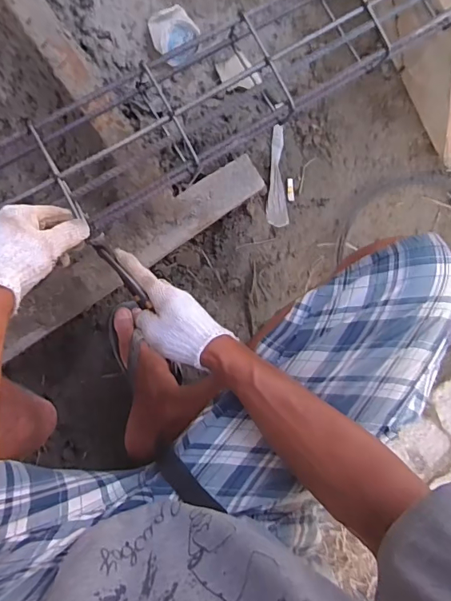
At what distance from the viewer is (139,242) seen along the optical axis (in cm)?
67.3

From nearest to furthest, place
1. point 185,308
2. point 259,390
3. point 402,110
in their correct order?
point 259,390 → point 185,308 → point 402,110

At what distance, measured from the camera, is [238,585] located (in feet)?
1.082

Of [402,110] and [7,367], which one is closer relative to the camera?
[7,367]

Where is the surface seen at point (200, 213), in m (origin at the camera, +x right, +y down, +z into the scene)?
(-0.038, -0.133, 0.685)

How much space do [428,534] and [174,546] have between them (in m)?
0.207

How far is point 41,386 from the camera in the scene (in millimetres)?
739

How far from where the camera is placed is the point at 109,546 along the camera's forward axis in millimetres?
393

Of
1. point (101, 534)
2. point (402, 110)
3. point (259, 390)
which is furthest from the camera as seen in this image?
point (402, 110)

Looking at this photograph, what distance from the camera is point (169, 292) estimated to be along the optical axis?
0.542m

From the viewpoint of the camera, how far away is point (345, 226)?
2.701ft

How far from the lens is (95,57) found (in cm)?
74.4

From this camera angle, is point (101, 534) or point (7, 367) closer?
point (101, 534)

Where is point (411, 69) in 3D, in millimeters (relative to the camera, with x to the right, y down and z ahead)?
(321, -400, 774)

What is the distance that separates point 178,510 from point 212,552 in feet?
0.220

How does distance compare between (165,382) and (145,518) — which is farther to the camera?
(165,382)

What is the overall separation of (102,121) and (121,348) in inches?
13.51

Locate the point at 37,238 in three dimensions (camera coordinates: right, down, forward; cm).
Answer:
(-19.3, -6.4, 46.0)

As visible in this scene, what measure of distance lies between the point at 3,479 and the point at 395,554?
0.354 meters

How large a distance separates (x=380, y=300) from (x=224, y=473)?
25.1 centimetres

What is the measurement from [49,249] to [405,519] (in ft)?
1.344

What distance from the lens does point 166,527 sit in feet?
1.352

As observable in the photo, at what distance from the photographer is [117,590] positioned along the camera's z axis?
1.152ft
